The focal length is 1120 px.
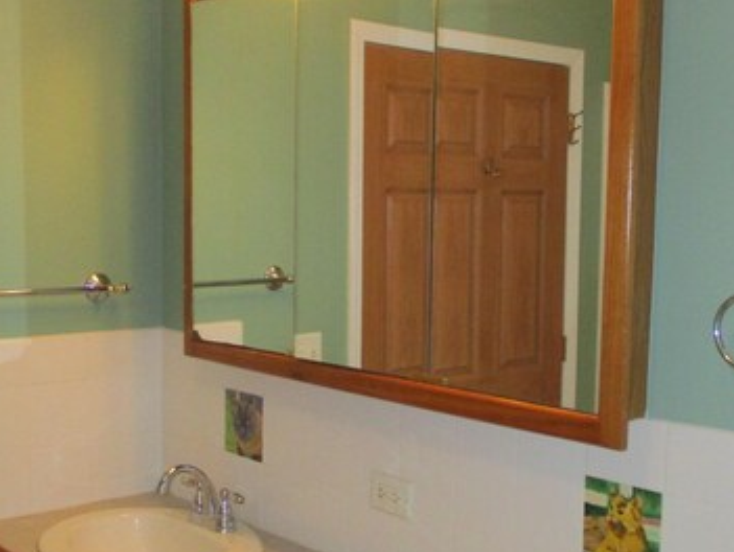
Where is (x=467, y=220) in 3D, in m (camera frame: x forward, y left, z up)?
(1.88, -0.17, 0.09)

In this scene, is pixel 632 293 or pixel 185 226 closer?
pixel 632 293

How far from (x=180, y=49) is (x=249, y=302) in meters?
0.65

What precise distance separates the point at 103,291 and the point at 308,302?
1.90 feet

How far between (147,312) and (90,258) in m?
0.20

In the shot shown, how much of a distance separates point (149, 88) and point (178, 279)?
0.45 m

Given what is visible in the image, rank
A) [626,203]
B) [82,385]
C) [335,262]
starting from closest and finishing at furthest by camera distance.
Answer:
[626,203] → [335,262] → [82,385]

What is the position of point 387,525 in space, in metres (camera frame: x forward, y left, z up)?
(2.11, -0.04, -0.47)

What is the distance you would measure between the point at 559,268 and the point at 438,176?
32 centimetres

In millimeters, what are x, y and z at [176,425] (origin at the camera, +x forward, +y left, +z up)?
(2697, 456, -359)

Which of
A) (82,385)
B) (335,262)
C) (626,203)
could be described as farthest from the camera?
(82,385)

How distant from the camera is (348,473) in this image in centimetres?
220

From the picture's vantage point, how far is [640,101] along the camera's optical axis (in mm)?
1589

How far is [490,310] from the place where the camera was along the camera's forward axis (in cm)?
184

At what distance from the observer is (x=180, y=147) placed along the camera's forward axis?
8.62 ft

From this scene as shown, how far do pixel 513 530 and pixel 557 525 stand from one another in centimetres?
10

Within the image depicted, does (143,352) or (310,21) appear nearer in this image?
(310,21)

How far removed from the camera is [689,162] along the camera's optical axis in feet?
5.32

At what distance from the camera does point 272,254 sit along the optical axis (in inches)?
92.0

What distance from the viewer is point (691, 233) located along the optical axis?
1620 mm

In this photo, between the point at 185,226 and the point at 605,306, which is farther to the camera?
the point at 185,226

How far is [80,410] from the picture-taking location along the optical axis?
259cm

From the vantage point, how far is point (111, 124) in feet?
8.52
